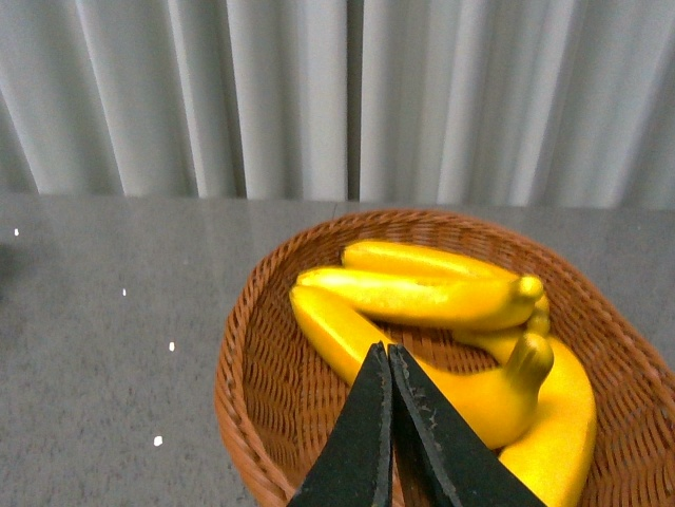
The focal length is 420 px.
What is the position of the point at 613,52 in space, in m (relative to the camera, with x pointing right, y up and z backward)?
(0.359, 0.269, -0.543)

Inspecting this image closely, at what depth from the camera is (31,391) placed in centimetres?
30.7

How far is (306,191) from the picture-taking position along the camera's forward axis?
67.4 cm

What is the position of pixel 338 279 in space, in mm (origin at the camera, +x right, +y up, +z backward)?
(0, -17, -348)

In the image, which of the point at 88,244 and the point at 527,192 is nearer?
the point at 88,244

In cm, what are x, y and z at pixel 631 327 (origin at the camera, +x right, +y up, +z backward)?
(18.9, -4.5, -26.8)

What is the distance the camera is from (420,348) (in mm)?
343

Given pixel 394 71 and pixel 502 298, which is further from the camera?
pixel 394 71

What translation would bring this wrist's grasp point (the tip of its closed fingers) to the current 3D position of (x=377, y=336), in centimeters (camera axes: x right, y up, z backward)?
(1.9, -3.1, -19.1)

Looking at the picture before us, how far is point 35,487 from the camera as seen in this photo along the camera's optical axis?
24.6 centimetres

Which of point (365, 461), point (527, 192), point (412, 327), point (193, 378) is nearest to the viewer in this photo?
point (365, 461)

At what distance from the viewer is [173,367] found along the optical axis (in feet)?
1.085

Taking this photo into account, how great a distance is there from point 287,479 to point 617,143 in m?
0.641

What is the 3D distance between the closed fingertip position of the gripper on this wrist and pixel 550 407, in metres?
0.192

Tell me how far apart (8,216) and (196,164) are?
0.878 ft

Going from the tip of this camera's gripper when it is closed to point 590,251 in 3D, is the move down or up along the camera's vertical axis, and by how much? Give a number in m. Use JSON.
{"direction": "up", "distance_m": 0.031}

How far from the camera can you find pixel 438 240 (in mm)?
416

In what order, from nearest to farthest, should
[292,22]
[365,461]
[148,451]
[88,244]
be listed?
[365,461] < [148,451] < [88,244] < [292,22]

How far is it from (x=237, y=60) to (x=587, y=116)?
49.3cm

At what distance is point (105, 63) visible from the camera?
560mm

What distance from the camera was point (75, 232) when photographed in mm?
539

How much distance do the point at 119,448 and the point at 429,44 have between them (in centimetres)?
56.9

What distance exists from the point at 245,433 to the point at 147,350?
0.612 feet

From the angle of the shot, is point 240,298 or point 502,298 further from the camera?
point 240,298

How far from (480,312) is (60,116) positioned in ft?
2.166

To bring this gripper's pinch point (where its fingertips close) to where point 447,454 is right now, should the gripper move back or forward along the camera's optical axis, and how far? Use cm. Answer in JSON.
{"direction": "back", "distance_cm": 3.5}

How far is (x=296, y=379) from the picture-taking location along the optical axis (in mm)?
302
